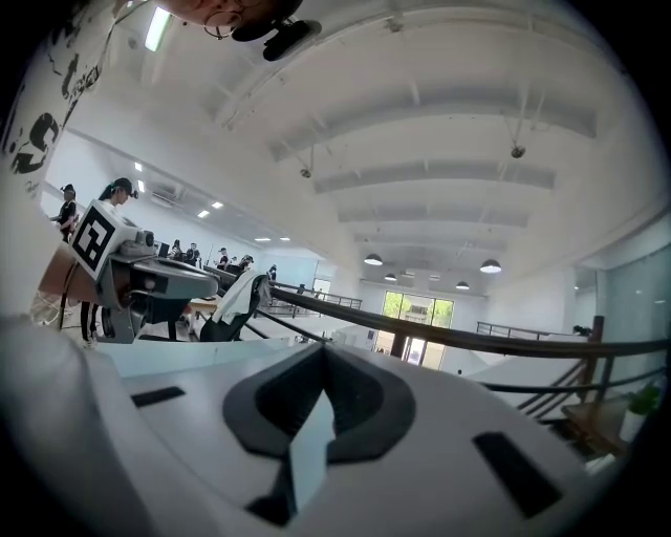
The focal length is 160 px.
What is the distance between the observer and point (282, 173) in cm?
329.3

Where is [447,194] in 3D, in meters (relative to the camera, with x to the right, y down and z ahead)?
(2.869, -1.769, 3.107)

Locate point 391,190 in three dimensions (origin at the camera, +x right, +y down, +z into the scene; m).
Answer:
(1.600, -1.968, 3.643)

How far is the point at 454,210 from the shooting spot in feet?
11.42

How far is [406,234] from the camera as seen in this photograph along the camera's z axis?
501.4 centimetres

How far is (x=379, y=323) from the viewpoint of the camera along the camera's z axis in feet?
2.45

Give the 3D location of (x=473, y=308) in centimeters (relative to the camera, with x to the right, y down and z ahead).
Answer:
(528.6, 151.9, 449.3)

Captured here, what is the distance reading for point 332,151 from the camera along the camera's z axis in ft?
9.35

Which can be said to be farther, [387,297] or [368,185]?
[387,297]

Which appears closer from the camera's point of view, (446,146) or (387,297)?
(446,146)

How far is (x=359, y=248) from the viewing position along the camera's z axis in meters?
6.70

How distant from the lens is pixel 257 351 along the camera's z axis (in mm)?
625

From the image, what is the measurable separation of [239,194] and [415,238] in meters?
5.18

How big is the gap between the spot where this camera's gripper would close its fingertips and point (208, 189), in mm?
3185

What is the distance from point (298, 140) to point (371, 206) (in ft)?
9.06

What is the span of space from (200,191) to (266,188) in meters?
1.35

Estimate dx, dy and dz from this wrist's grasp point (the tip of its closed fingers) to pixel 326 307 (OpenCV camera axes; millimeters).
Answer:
(-7, 185, 806)

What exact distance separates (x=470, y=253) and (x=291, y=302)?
6043mm

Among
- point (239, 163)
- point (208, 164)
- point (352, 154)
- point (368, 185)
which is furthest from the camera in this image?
point (368, 185)

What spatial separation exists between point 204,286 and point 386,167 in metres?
3.97

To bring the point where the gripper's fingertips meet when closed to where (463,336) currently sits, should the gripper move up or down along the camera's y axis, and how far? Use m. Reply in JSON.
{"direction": "down", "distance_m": 0.249}

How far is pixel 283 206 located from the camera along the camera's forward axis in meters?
3.50

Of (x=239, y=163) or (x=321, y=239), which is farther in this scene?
(x=321, y=239)

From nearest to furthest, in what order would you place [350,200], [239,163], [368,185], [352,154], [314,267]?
[239,163] < [352,154] < [368,185] < [350,200] < [314,267]

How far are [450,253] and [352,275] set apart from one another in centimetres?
382.4

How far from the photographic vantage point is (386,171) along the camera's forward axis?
10.498ft

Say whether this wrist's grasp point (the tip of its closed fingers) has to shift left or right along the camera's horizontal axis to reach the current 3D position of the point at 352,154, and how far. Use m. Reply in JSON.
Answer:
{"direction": "right", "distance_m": 0.508}
